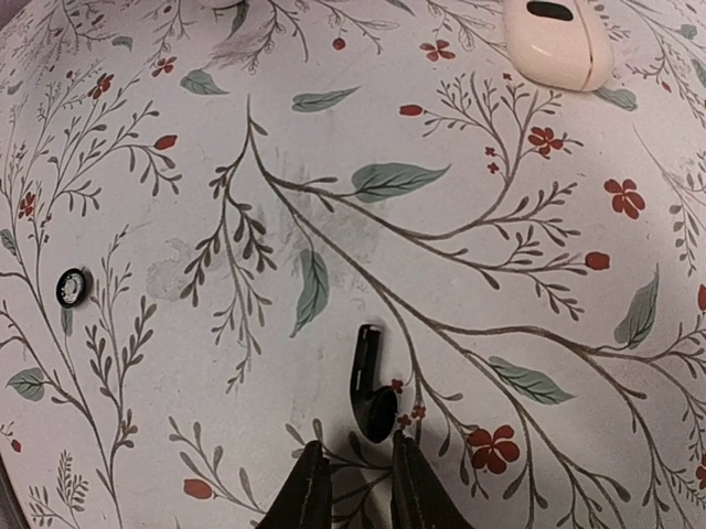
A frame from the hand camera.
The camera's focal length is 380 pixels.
estimated depth of the point at 406,18 (mm)	144
viewer distance to the point at 282,154 (mm)	129
the point at 384,211 camera depth (mm)	117
depth difference (the point at 88,143 farther than the point at 469,481) (mm)	58
the point at 483,86 depth (from camera) (mm)	128
true distance the point at 469,481 to the point at 406,18 (mm)	180
lens-to-point at 33,215 distance (mm)	142
